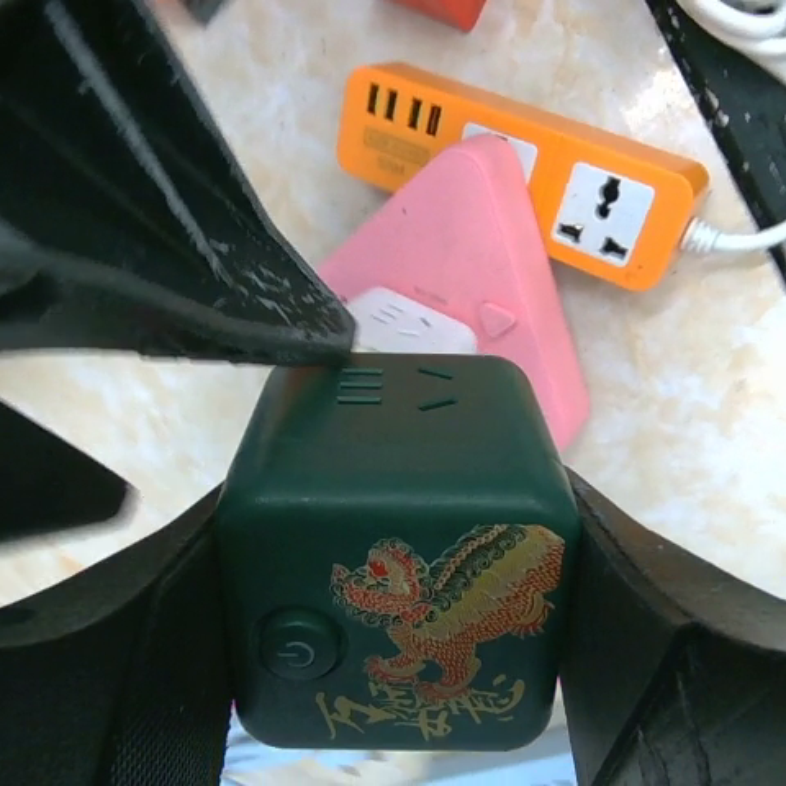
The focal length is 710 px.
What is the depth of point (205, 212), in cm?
12.2
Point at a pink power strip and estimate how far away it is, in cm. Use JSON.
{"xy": [438, 274], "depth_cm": 29.4}
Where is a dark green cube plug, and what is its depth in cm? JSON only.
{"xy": [400, 524], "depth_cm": 10.3}
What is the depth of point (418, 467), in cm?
10.6
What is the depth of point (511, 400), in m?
0.13
